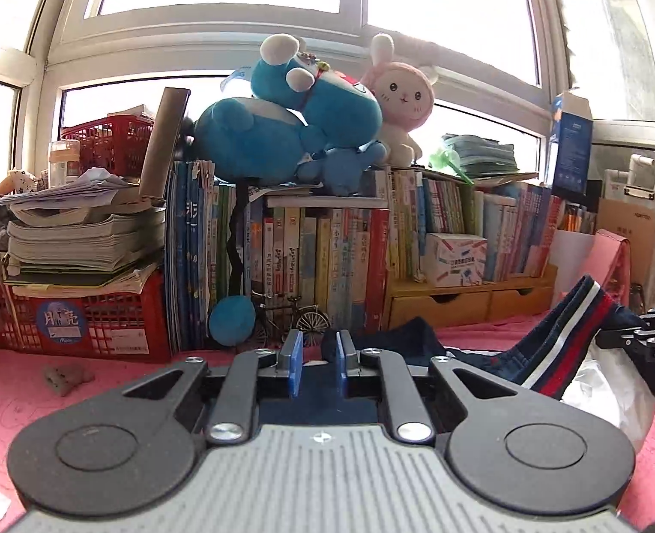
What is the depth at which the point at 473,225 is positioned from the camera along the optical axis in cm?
63.5

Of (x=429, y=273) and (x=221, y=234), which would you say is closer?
(x=221, y=234)

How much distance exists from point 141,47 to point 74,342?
57.9 cm

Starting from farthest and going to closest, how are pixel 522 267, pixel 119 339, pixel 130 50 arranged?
pixel 522 267
pixel 130 50
pixel 119 339

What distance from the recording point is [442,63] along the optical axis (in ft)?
2.04

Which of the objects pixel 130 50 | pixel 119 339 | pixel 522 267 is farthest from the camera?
pixel 522 267

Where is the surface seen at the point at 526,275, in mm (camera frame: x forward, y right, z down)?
(688, 495, 25)

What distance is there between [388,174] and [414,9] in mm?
488

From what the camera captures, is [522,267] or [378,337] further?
[522,267]

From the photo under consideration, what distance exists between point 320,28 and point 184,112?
366 millimetres

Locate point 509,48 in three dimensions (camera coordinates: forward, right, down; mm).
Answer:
(683, 559, -657)

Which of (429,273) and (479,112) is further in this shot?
(479,112)

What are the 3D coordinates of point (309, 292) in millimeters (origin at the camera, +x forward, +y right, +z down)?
(550, -32, 44)

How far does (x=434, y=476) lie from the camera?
4.7cm

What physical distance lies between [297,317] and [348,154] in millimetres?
282

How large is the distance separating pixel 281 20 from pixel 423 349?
2.178ft

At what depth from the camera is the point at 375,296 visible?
0.55m

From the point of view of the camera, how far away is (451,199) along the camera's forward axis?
61.5cm

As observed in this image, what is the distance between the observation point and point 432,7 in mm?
597

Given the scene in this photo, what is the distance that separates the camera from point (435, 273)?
57.8 centimetres

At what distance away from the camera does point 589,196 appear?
2.047 feet

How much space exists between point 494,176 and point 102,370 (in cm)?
81.6

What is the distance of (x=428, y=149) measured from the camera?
2.140 ft
